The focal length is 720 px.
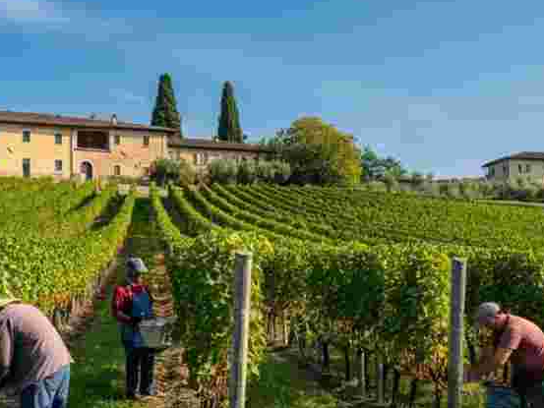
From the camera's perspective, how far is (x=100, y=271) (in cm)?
2327

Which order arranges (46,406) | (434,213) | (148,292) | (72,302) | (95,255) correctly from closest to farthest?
(46,406), (148,292), (72,302), (95,255), (434,213)

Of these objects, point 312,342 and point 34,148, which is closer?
point 312,342

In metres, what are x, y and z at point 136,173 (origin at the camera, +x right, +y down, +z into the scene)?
(-14.90, -3.29, 78.39)

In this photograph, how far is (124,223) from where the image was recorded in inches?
1485

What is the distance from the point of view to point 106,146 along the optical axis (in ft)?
258

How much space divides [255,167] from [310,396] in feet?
231

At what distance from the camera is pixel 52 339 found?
6183mm

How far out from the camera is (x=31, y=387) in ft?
19.9

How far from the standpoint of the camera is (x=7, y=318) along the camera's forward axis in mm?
6003

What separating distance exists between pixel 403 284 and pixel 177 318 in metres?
2.99

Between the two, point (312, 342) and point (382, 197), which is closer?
point (312, 342)

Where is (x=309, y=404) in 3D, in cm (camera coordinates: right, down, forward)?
(48, 260, 922)

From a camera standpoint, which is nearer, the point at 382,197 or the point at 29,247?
the point at 29,247

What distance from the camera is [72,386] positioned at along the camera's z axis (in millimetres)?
9652

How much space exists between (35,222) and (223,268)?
25239 mm

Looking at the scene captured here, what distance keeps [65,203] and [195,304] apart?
41.3m

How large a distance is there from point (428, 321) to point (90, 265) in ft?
41.0

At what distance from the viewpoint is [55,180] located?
72338mm

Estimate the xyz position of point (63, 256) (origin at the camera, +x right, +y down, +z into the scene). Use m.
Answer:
(-4.70, 1.18, 15.96)

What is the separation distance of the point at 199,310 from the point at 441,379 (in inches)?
128

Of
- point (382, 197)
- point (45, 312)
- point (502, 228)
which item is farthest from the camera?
point (382, 197)

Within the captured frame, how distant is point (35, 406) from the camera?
603cm
